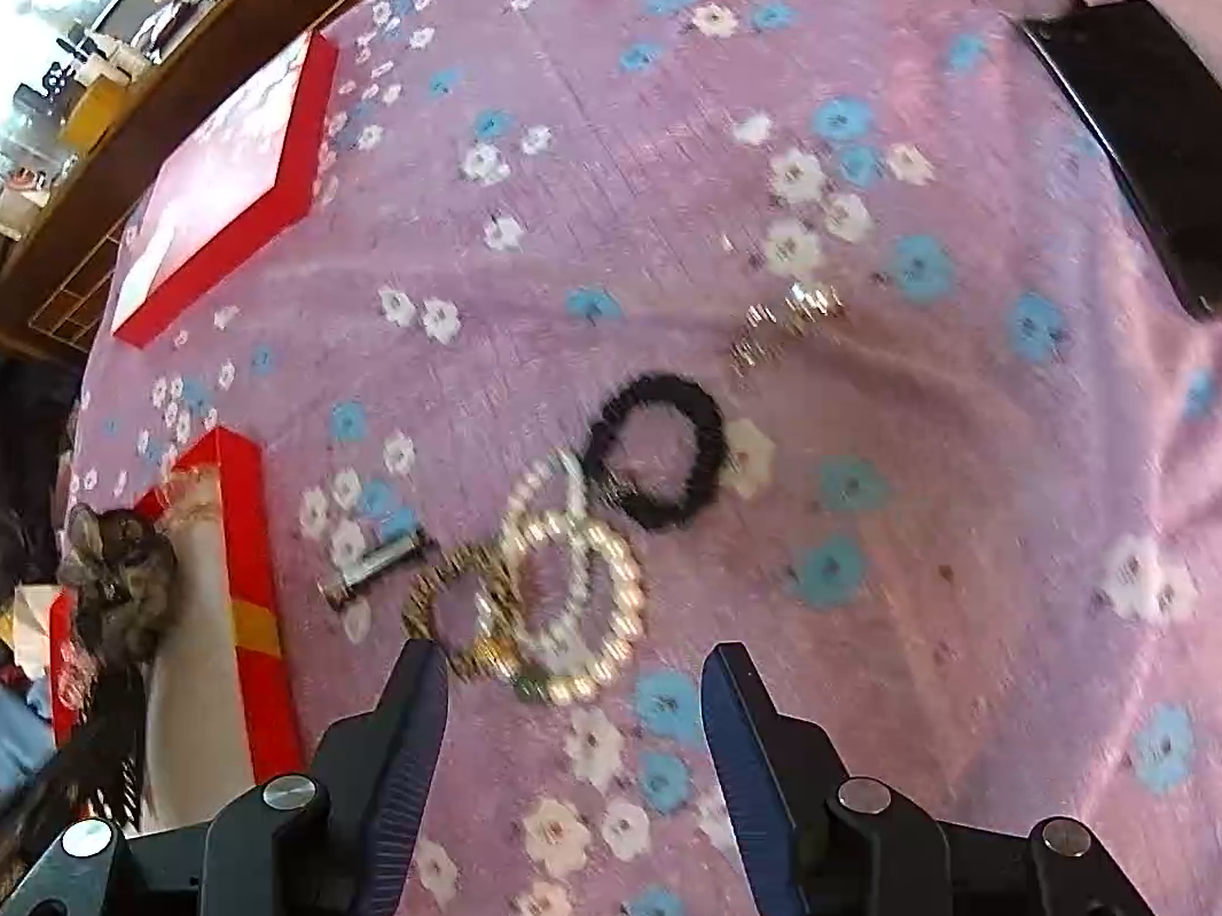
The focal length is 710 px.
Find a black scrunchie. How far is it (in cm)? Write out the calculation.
Position in the image: (670, 391)
Opposite edges: (619, 507), (704, 390)
Apparent size = √((704 − 619)² + (507 − 390)²) = 145 px
Real size ≈ 5.2 cm
Depth = focal length × real size ÷ apparent size = 710 × 5.2 ÷ 145 = 25.5 cm
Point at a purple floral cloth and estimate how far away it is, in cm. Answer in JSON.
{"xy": [1064, 546], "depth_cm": 17.2}
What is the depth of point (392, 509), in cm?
31.3
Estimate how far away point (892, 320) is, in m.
0.22
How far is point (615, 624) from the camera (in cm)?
23.9
